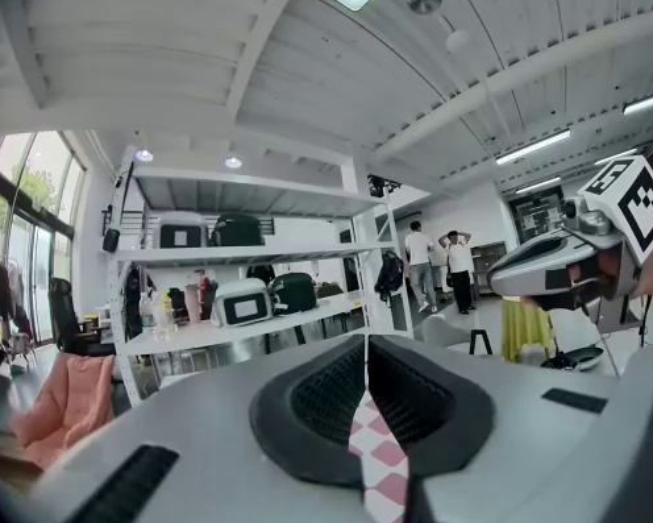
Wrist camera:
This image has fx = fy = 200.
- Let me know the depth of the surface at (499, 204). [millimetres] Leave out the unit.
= 3398
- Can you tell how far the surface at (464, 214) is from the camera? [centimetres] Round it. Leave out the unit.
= 408
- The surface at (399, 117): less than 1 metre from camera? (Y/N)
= N.
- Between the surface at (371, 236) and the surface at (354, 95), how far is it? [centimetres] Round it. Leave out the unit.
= 153
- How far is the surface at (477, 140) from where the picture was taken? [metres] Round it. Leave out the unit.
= 2.16
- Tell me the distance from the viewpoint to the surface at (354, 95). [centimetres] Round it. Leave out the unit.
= 155
